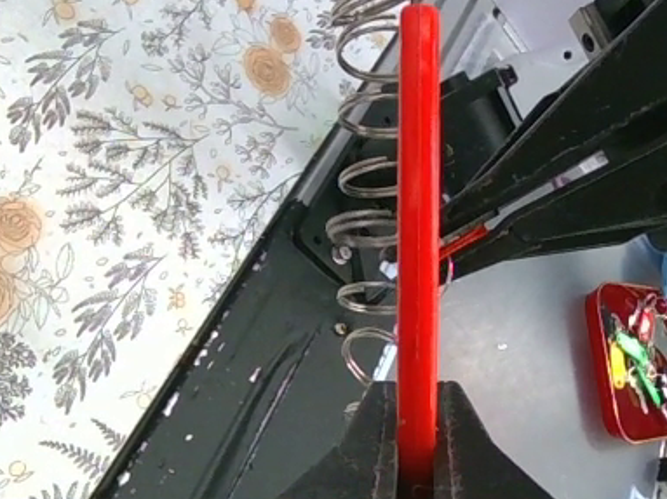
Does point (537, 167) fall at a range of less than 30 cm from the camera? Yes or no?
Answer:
Yes.
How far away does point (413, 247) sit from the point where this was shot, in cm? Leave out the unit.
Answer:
10.5
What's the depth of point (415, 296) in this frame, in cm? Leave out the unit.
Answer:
10.5
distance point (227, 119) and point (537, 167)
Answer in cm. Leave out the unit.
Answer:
37.2
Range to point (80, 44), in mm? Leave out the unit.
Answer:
472
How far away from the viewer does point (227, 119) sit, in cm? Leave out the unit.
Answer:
52.6
